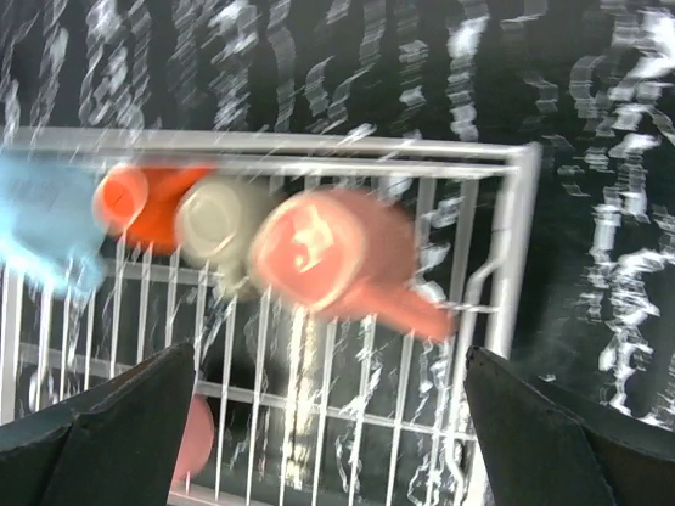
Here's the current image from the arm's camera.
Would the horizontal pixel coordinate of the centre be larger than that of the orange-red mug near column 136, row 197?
Yes
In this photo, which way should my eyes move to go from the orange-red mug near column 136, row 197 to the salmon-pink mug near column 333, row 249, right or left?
Right
